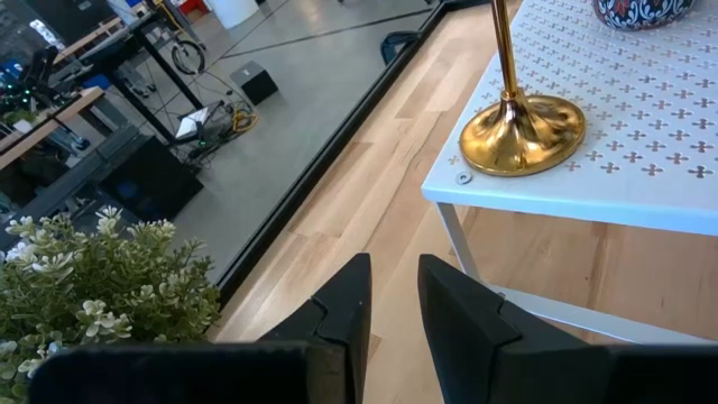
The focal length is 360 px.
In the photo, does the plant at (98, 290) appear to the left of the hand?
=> yes
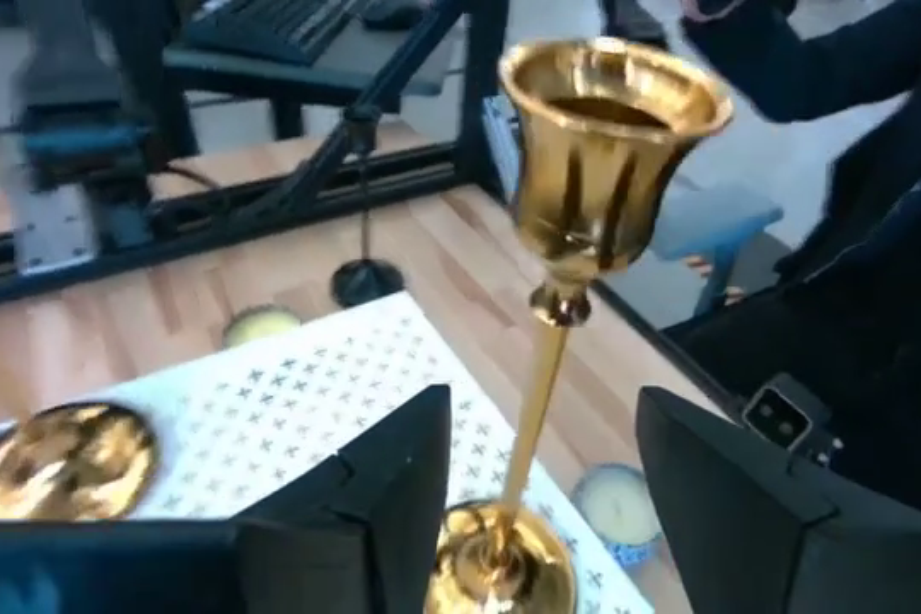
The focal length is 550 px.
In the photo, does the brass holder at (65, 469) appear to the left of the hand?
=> yes
